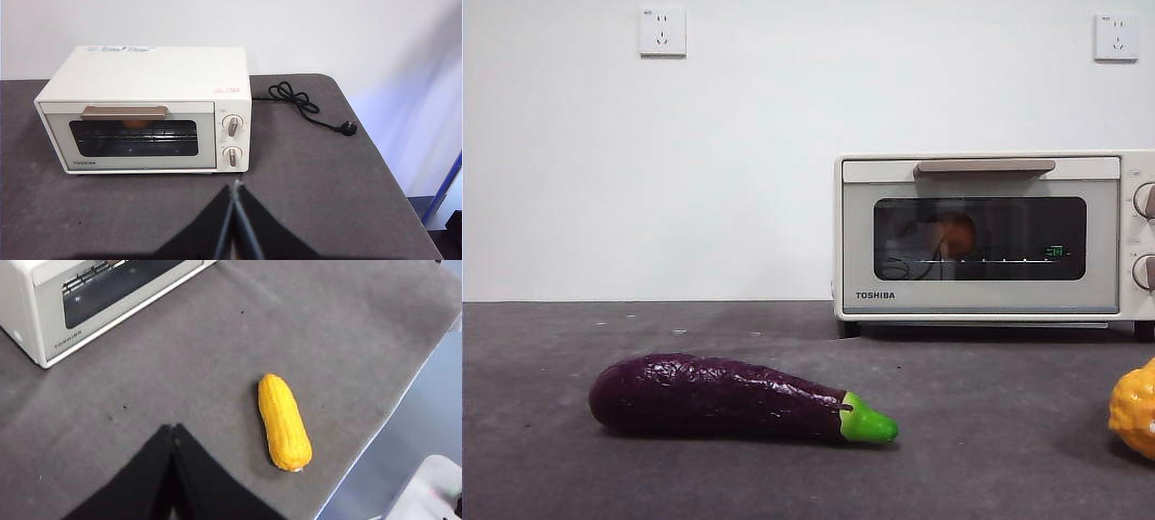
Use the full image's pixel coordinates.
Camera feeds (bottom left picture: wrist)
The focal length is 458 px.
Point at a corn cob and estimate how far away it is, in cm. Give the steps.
Position in the image: (283, 421)
Edges: (267, 373), (296, 472)
Size in pixels = sqrt((296 - 267)^2 + (472 - 373)^2) = 103 px
Actual size ≈ 13.1 cm
Distance from the camera = focal length * actual size / size in pixels = 458 * 13.1 / 103 = 58.3 cm
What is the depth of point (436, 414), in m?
1.58
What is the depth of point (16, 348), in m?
0.62
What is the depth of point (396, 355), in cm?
69.0
